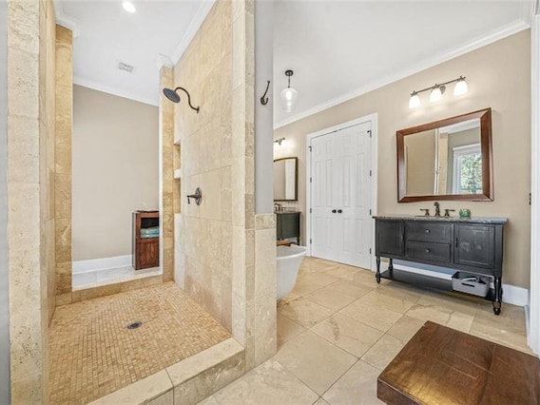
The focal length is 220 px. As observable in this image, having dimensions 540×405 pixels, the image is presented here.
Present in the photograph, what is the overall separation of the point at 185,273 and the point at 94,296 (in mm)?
863

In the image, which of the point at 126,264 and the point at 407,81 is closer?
the point at 407,81

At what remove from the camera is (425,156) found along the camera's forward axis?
2799mm

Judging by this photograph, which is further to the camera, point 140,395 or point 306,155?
point 306,155

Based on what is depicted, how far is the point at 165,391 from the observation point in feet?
3.47

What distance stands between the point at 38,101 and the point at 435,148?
3435mm

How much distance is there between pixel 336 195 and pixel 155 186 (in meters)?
3.00

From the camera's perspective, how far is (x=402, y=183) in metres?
2.95

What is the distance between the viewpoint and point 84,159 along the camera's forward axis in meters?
3.15

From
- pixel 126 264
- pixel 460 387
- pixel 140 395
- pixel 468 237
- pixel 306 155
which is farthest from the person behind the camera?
pixel 306 155

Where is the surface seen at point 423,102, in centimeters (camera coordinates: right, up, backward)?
(193, 126, -281)

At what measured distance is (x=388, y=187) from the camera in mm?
3111

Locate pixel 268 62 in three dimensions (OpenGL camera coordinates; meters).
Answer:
(-0.01, 0.92, -1.48)

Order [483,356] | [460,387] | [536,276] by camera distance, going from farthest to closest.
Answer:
[536,276], [483,356], [460,387]

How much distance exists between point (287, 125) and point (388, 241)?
3.02 meters

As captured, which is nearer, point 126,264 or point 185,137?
point 185,137

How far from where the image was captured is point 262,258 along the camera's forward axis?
1385 mm

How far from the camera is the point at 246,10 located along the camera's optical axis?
1344 millimetres

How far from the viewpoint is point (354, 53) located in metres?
2.59

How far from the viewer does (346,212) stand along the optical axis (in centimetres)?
360

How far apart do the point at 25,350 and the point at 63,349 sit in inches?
34.8

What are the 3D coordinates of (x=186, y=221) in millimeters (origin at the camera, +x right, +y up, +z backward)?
(-832, -196, -2261)

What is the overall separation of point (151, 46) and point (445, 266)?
3.87m
